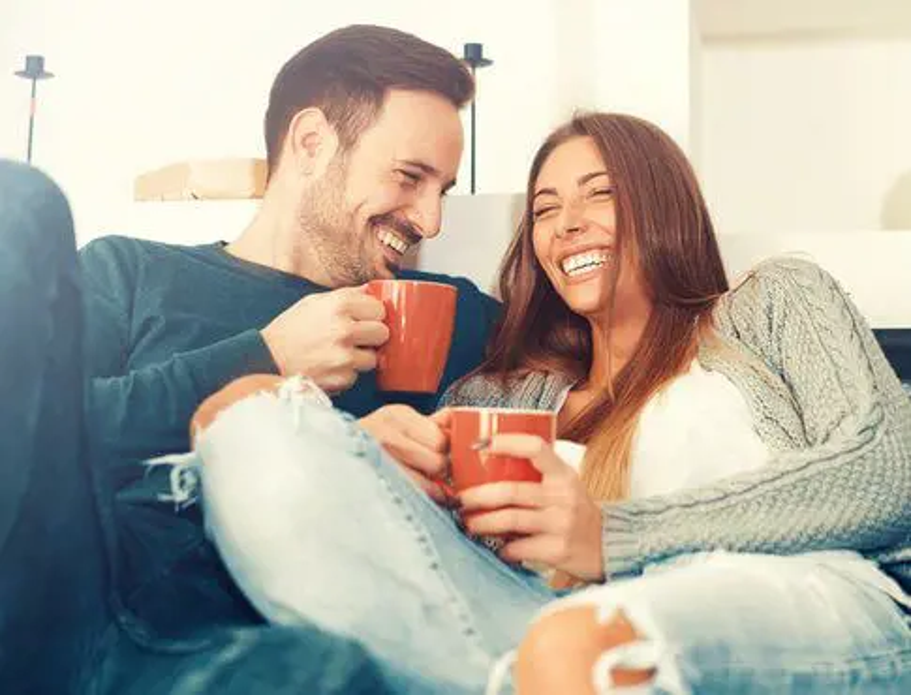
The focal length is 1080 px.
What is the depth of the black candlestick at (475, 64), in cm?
213.1
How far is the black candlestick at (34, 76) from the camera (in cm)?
234.0
